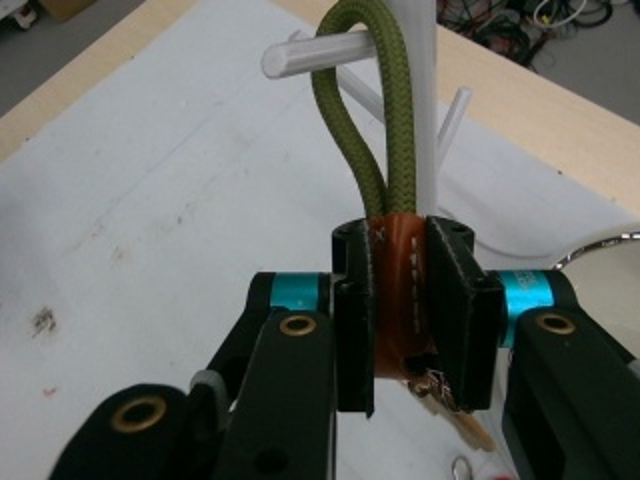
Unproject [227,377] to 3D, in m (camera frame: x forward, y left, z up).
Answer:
(0.072, 0.015, -0.022)

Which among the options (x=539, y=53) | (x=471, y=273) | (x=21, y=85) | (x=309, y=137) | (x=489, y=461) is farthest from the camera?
(x=21, y=85)

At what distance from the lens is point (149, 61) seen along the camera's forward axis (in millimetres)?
443

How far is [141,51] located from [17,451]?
365 mm

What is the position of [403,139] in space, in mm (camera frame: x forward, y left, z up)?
(115, -22, 27)

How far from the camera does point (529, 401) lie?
0.212 ft

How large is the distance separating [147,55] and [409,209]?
1.391 ft

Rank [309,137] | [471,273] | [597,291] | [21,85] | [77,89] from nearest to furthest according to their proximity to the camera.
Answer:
1. [471,273]
2. [597,291]
3. [309,137]
4. [77,89]
5. [21,85]

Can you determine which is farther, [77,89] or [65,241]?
[77,89]

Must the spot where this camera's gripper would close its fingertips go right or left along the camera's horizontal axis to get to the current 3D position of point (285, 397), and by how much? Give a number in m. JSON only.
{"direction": "left", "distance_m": 0.022}

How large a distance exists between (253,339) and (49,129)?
1.492 feet

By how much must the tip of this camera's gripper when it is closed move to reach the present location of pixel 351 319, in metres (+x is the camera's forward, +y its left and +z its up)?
(-0.033, 0.012, -0.008)

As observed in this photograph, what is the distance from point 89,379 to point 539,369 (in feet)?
1.103

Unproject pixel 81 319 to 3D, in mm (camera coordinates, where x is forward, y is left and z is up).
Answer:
(343, 180, -60)

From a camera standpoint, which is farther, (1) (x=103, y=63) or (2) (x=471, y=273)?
(1) (x=103, y=63)

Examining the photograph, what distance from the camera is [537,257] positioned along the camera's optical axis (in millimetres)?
265

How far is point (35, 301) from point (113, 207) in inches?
3.69

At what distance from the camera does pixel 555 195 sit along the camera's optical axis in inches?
11.35

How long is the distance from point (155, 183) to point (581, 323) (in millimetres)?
366

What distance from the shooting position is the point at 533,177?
0.298 metres

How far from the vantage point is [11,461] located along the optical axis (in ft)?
1.024

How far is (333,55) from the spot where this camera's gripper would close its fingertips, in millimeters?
57

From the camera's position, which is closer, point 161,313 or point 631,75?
point 161,313

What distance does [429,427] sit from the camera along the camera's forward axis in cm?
25.4

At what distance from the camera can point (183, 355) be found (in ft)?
1.020

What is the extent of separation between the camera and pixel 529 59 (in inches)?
43.13

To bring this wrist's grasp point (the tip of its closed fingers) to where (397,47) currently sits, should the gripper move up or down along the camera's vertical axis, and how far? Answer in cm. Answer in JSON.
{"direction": "up", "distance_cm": 5.6}
